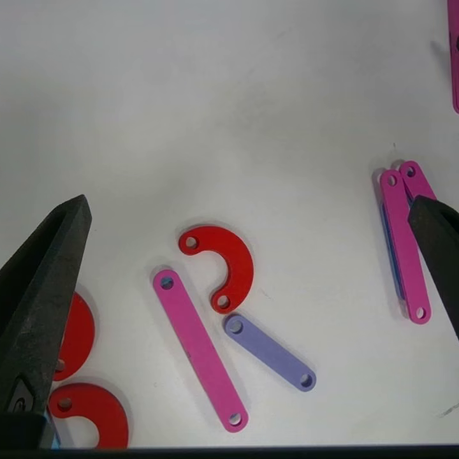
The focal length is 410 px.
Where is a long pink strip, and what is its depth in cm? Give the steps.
Pixel: (393, 192)
Endpoints: (388, 170), (421, 324)
Apparent span = sqrt((421 - 388)**2 + (324 - 170)**2) = 157 px
Actual span ~ 13.0 cm
Distance from the camera = focal length * actual span / apparent span = 410 * 13.0 / 157 = 33.9 cm
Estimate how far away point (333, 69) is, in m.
0.35
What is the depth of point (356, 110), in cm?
34.9
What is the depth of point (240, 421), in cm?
30.6
